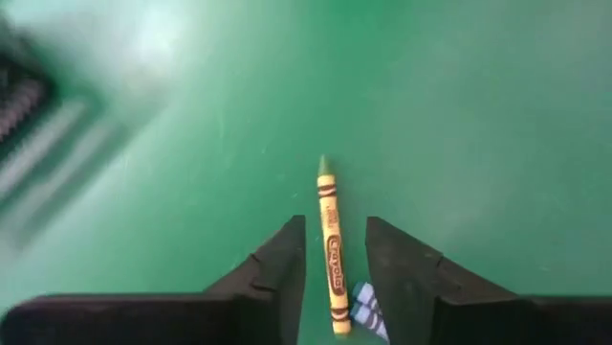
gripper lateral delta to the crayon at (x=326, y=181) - 1 mm to the left
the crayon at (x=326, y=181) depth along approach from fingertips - 54 mm
